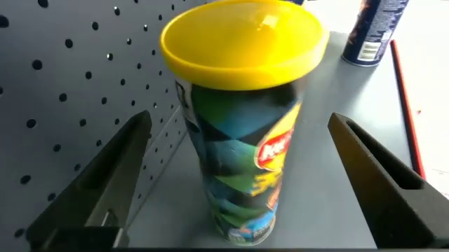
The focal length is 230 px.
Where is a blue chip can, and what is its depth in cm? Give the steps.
Position in the image: (371, 31)
Endpoints: (356, 21), (391, 37)
Apparent size = sqrt((391 - 356)**2 + (37 - 21)**2) = 38 px
Physical size ~ 6.1 cm
Depth = focal length * physical size / apparent size = 230 * 6.1 / 38 = 36.9 cm
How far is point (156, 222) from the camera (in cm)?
24.6
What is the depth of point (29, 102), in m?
0.127
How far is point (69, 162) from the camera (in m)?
0.162
